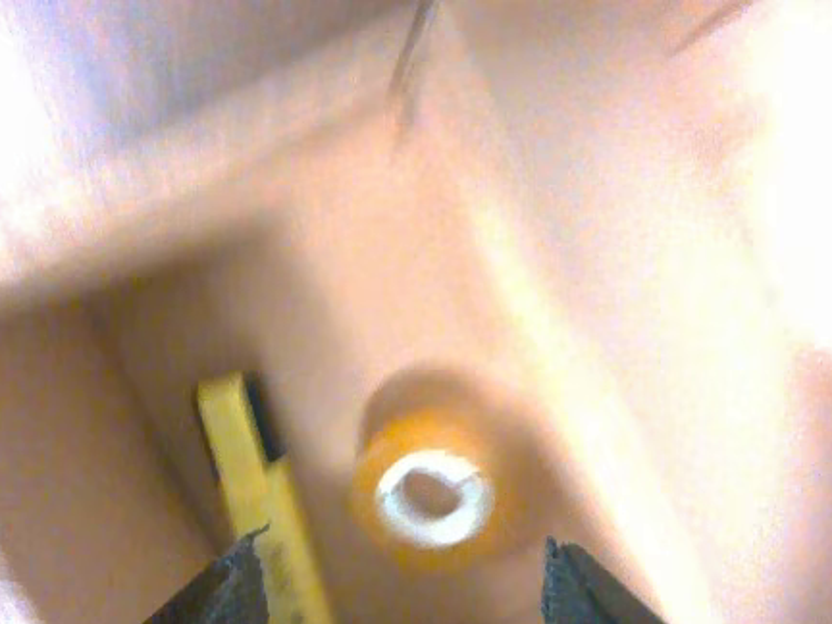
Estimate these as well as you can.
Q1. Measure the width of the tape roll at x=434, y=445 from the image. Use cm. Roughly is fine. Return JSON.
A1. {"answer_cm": 6}

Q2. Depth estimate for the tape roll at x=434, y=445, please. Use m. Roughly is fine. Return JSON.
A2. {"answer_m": 0.23}

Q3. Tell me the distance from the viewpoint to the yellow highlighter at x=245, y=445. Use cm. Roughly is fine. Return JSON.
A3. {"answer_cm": 24}

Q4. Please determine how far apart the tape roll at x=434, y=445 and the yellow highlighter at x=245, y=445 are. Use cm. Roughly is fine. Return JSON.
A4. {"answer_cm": 7}

